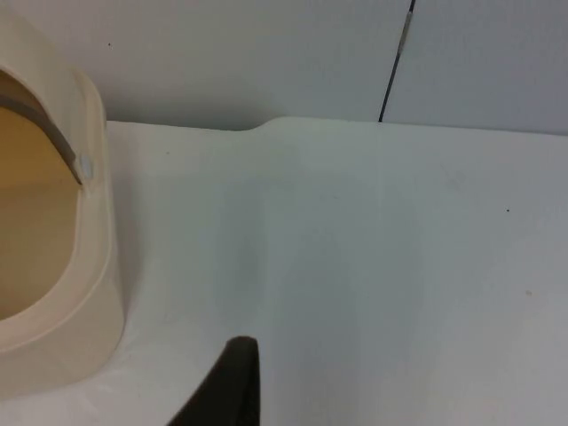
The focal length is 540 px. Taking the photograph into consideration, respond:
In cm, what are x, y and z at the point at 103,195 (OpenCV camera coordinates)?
(-12.8, -2.3, 38.8)

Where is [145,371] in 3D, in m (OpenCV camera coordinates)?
(-0.114, 0.119, 0.454)

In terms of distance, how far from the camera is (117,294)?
17.06 inches

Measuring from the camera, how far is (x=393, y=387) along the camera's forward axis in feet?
1.484

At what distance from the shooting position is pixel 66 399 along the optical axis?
43.9 centimetres

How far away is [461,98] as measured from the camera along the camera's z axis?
57.8 cm

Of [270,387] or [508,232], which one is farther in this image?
[508,232]

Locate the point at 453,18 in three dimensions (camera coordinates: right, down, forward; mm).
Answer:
(152, -188, 488)

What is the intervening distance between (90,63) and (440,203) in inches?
15.45

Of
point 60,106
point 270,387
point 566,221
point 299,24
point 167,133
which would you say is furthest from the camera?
point 167,133

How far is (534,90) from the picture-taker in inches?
22.11

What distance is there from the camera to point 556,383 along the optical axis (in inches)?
18.05

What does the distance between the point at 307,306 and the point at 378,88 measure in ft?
0.805

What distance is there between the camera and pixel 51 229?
52.5cm

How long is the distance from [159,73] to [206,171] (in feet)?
0.376

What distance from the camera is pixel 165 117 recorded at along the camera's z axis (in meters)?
0.635

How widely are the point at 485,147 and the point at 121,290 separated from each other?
1.357 feet

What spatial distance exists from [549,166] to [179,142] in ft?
1.324

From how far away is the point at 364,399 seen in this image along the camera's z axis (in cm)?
44.6

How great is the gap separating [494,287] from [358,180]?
0.562 feet

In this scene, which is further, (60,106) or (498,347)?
(498,347)

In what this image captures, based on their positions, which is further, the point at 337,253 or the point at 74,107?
the point at 337,253

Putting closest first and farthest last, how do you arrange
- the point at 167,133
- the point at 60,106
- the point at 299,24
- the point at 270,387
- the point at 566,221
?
the point at 60,106 < the point at 270,387 < the point at 299,24 < the point at 566,221 < the point at 167,133
